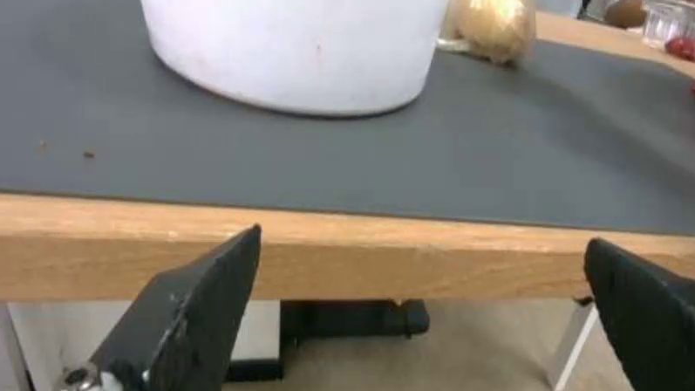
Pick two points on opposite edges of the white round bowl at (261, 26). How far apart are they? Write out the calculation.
Real span ≈ 16.2 cm
Endpoints: (147, 26), (439, 26)
Span in the image = 439 − 147 = 292 px
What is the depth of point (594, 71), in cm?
48.0
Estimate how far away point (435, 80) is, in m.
0.328
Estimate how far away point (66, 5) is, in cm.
28.8
